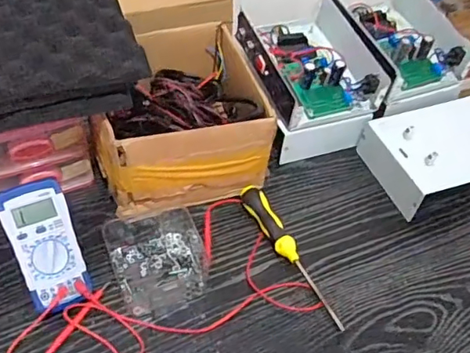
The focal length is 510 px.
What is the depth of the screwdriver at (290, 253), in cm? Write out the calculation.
Edges: (246, 187), (341, 331)
Actual size across the view ≈ 21.1 cm
Apparent size = √((341 - 246)² + (331 - 187)²) = 173 px
Distance = focal length × actual size / apparent size = 510 × 21.1 / 173 = 62.2 cm
